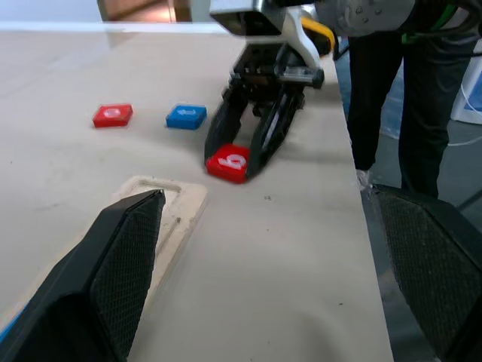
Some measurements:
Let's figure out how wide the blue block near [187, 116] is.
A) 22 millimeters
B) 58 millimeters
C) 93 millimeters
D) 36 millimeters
D
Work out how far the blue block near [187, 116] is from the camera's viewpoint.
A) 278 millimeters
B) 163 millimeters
A
